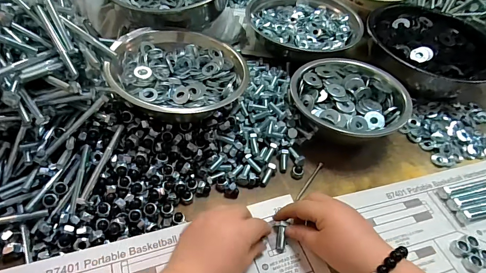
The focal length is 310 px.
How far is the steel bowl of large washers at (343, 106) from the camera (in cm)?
49.9
